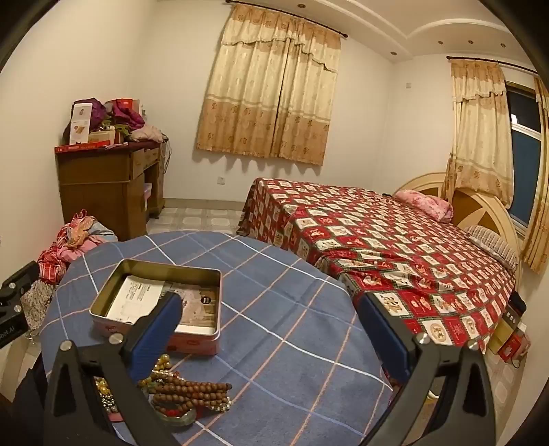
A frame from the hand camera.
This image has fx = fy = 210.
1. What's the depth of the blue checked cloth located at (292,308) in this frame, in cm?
37.1 cm.
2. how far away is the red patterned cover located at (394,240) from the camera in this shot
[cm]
79.4 cm.
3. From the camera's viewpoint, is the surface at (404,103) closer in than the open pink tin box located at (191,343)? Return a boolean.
False
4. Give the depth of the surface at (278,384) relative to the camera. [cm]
22.7 cm.
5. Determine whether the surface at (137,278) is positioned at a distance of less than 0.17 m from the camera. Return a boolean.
False
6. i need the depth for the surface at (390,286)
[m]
0.461 m.
